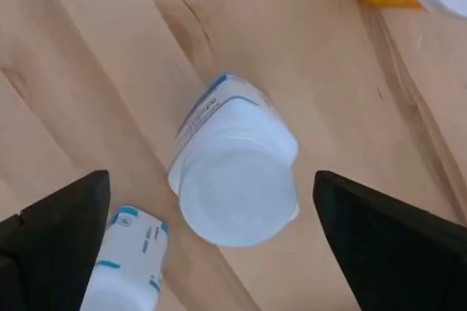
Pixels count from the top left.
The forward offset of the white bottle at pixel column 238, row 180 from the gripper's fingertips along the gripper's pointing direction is 7 millimetres.
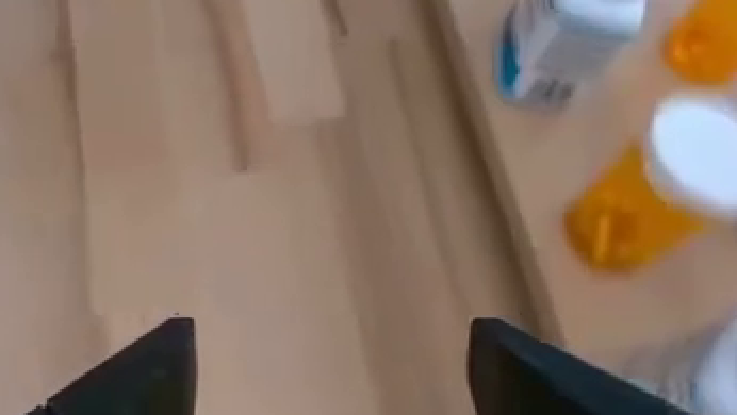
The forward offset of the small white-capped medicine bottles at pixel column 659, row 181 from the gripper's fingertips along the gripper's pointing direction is 130 millimetres.
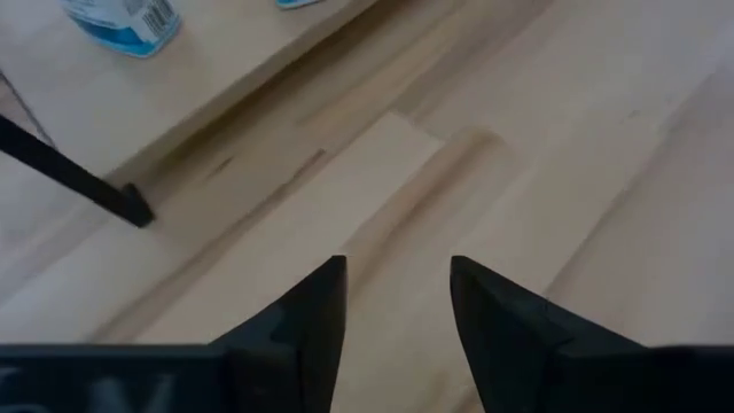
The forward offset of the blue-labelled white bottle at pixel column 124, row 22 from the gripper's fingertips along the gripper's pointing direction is 109 millimetres.
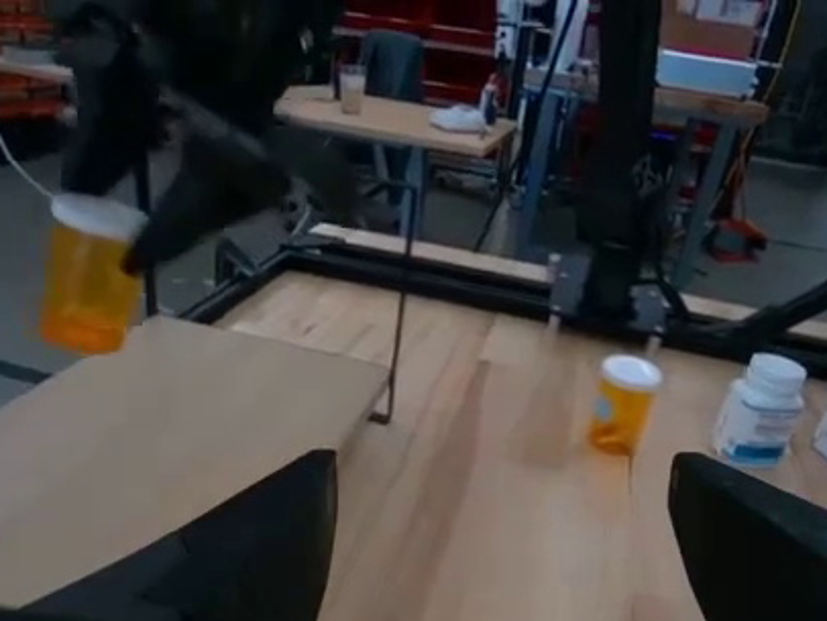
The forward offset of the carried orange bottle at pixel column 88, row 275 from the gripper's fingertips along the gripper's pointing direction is 199 millimetres.
